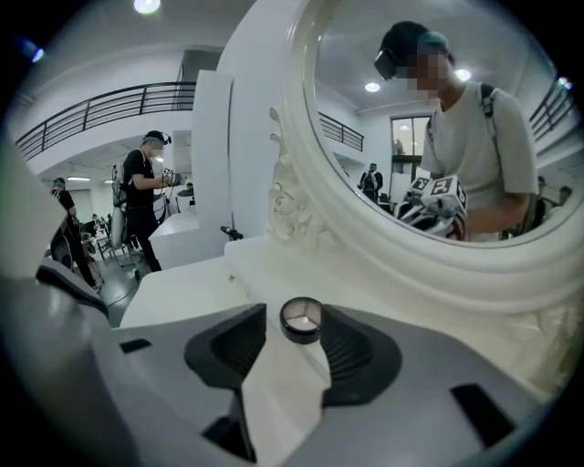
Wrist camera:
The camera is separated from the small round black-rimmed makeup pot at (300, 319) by 13 cm.
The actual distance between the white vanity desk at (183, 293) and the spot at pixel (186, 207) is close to 221 cm.
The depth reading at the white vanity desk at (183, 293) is 28 cm.
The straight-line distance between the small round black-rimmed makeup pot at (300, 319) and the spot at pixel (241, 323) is 8 cm.
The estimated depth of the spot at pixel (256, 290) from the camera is 19 cm.
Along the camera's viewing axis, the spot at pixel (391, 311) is 14 cm out.
